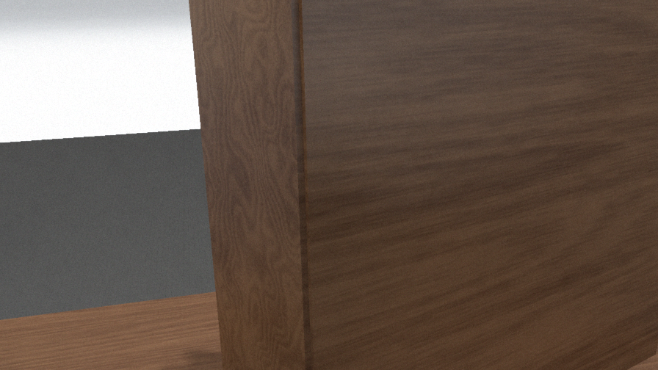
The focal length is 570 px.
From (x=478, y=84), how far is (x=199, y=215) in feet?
8.51

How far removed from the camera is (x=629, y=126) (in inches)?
17.68

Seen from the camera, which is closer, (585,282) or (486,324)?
(486,324)

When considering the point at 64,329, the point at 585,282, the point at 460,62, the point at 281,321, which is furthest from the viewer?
the point at 64,329

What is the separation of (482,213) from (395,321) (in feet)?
0.31

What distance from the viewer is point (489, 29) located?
0.35m

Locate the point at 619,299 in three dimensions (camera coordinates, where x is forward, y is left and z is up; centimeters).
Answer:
(51.1, -26.1, -10.3)

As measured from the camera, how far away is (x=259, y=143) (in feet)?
1.15

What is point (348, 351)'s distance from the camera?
14.18 inches

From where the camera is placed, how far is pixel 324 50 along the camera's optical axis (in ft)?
0.97

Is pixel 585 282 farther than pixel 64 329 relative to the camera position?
No

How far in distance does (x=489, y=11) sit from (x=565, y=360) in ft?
1.03

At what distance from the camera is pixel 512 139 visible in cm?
38.5

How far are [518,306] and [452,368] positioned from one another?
71mm

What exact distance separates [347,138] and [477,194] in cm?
11.5

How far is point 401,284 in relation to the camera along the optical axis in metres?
0.37

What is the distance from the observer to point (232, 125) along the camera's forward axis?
1.269 feet

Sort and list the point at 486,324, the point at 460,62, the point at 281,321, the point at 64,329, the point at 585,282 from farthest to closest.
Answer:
the point at 64,329 → the point at 585,282 → the point at 486,324 → the point at 281,321 → the point at 460,62

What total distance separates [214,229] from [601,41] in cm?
32.6

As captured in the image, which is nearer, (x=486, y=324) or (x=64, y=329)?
(x=486, y=324)

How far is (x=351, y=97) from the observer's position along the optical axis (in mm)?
311

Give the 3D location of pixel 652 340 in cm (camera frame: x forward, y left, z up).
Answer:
(56.4, -32.1, -15.4)

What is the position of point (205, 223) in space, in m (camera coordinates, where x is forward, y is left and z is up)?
(2.728, 0.590, -0.185)
